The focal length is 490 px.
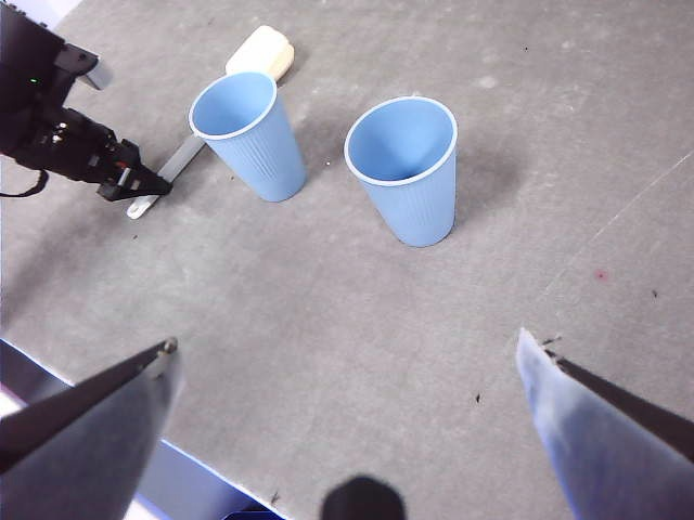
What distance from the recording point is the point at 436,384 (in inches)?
14.35

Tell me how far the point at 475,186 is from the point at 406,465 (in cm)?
24.3

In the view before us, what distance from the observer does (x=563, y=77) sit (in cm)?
47.4

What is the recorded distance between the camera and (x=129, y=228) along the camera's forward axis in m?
0.541

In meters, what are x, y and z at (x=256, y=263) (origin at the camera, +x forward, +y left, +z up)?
(0.469, 0.095, -0.005)

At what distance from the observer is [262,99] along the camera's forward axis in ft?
1.480

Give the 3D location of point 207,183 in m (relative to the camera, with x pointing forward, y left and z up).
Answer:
(0.543, 0.164, 0.083)

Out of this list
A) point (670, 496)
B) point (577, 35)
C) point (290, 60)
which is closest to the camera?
point (670, 496)

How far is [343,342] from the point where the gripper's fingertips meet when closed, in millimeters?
272

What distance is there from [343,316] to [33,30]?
34.4cm

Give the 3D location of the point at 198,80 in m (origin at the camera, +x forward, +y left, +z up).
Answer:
(0.646, 0.206, 0.234)

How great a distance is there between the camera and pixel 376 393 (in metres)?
0.373

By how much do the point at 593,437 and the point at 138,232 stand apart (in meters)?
0.524

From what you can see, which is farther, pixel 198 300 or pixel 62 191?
pixel 62 191

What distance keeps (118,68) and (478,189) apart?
1.888 ft

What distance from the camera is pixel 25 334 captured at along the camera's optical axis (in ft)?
1.655

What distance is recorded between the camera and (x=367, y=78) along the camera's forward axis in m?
0.556

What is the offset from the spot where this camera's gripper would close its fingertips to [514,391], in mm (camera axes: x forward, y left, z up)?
(212, -112, -68)

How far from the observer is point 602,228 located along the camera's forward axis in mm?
387

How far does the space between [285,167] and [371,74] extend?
0.586 ft

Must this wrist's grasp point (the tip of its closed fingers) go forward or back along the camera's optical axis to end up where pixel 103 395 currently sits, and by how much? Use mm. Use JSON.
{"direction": "back", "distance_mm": 40}

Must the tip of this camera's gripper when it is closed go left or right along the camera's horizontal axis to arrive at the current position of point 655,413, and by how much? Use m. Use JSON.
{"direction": "right", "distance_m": 0.057}

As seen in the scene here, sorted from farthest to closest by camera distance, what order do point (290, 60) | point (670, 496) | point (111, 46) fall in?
point (111, 46) → point (290, 60) → point (670, 496)

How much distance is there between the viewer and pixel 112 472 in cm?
9.5

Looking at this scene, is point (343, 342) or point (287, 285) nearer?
point (343, 342)

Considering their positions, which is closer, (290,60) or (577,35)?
(577,35)

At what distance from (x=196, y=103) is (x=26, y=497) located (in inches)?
16.25
